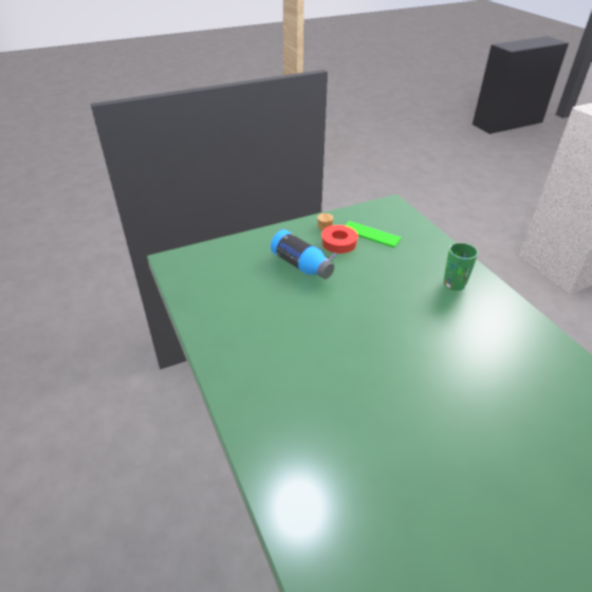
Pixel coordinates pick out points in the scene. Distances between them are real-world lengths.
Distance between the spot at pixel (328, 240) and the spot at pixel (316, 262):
96mm
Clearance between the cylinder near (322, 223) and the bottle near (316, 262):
84mm
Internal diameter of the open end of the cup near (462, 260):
43mm
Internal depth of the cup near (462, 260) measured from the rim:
68mm
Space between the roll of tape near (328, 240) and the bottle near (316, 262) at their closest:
44mm
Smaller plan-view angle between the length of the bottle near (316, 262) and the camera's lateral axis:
46 degrees
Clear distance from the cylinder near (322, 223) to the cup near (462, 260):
241mm
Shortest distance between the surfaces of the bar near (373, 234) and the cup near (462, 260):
116mm
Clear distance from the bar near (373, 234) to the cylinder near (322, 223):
20mm
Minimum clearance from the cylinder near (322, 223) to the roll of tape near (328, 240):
13mm
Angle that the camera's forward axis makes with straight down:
49 degrees
